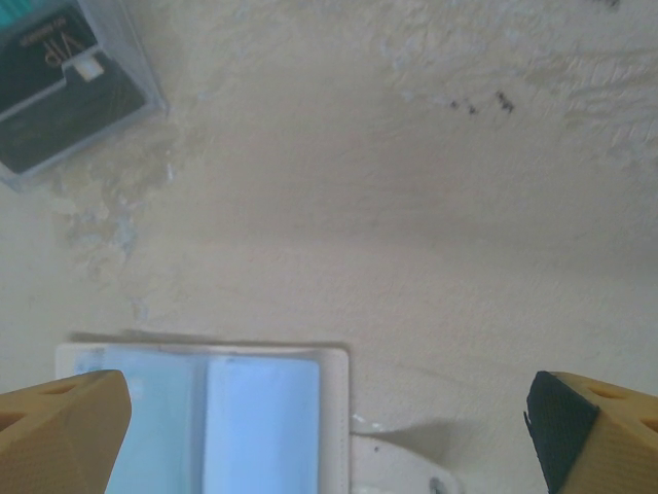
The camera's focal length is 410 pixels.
Prompt: the depth at the card holder @ (206,422)?
(A) 2.2 inches
(B) 4.2 inches
(C) 15.7 inches
(D) 8.1 inches
Response: (D)

Prompt: How far does pixel (159,78) sit from the card holder @ (206,422)?
(A) 15.4 inches
(B) 7.6 inches
(C) 31.2 inches
Response: (B)

Prompt: Range to pixel (636,452)?
(A) 4.6 inches
(B) 15.4 inches
(C) 2.5 inches
(D) 8.4 inches
Response: (C)

Prompt: Please verify whether the lens is less than 12 inches from pixel (549,363).
(A) No
(B) Yes
Response: (B)

Prompt: What depth would a depth sensor at the camera report for pixel (159,78)?
(A) 9.3 inches
(B) 4.8 inches
Response: (A)

Prompt: How far back from the lens is pixel (434,326)?
(A) 7.8 inches
(B) 14.7 inches
Response: (A)

